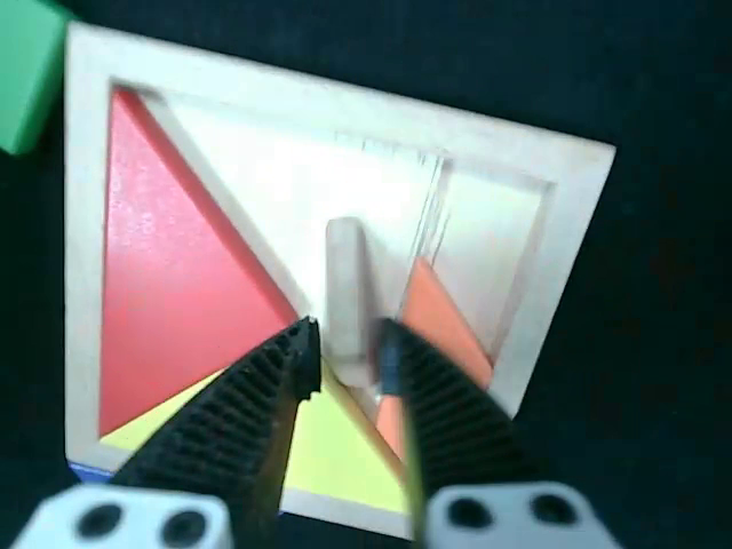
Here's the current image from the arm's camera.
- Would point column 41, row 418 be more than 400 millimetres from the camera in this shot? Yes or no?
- No.
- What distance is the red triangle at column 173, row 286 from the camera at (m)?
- 0.135 metres, roughly.
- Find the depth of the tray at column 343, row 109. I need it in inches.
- Close to 4.7 inches.
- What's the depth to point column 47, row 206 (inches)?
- Around 5.3 inches.
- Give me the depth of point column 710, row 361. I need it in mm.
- The camera is 135 millimetres from point column 710, row 361.
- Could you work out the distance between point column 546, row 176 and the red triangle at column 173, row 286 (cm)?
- Somewhere around 9.6 centimetres.
